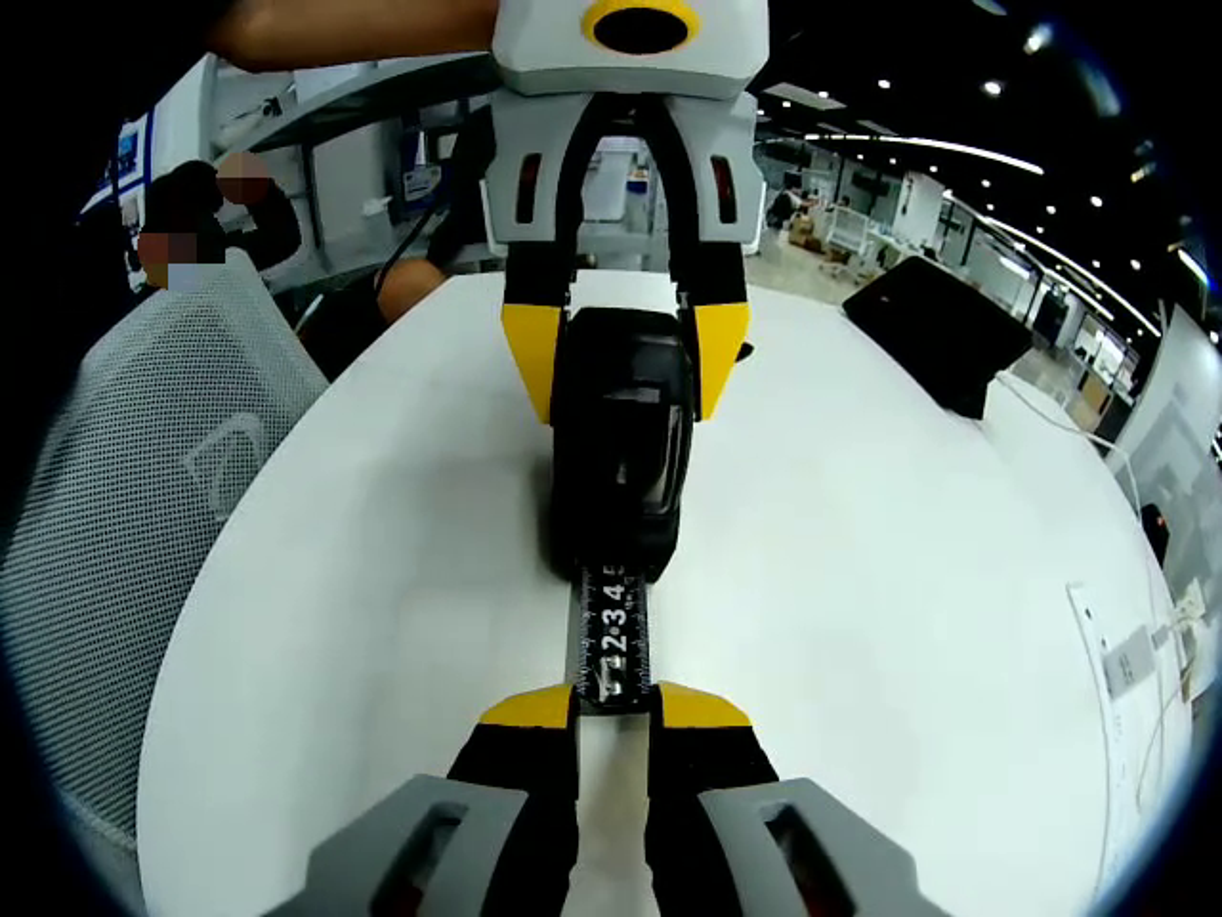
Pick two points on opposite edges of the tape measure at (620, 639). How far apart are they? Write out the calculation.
Real span: about 2.2 cm
Opposite edges: (579, 639), (646, 639)
Span in pixels = 646 - 579 = 67 px
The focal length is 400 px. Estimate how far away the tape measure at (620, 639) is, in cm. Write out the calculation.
Depth = focal length * real span / span in pixels = 400 * 2.2 / 67 = 13.1 cm
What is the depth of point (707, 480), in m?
0.206
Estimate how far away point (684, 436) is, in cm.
12.5
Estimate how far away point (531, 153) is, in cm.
10.1
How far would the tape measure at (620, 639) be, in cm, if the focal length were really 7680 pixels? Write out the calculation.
Depth = focal length * real span / span in pixels = 7680 * 2.2 / 67 = 252.2 cm
